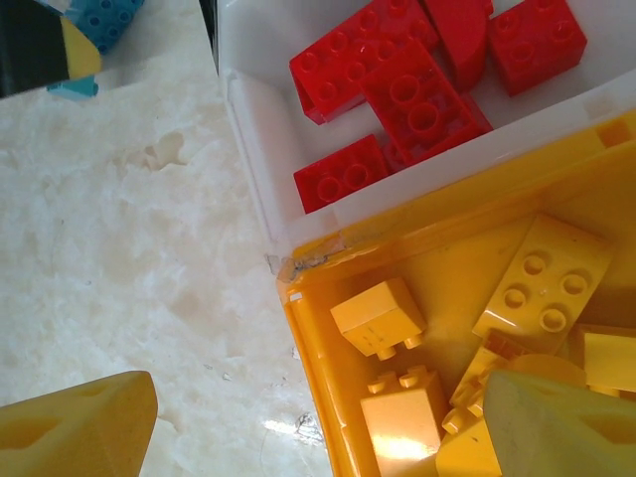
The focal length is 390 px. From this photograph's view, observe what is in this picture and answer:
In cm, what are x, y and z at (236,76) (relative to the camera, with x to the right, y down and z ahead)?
(-4.4, -8.9, 20.8)

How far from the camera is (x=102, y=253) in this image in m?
0.31

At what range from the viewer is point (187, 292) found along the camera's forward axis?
0.895 feet

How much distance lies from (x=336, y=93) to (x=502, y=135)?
88 mm

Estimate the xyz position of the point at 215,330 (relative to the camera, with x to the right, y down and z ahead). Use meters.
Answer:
(-0.069, 0.058, 0.260)

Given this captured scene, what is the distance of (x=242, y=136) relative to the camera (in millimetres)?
212

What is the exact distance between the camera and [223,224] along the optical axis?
0.861 feet

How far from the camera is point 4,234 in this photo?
37.6cm

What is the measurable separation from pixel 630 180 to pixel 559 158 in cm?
8.4

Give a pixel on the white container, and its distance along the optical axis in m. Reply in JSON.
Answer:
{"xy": [253, 148], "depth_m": 0.204}

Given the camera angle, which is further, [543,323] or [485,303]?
[485,303]

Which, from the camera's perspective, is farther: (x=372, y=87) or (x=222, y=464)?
(x=222, y=464)

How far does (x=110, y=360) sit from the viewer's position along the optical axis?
0.30 meters

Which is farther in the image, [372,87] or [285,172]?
[285,172]

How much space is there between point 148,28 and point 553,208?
313 mm

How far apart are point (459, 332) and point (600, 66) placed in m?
0.14

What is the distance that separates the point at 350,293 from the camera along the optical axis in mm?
203

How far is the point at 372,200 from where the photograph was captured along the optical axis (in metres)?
0.14

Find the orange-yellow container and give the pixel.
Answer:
[397, 248]
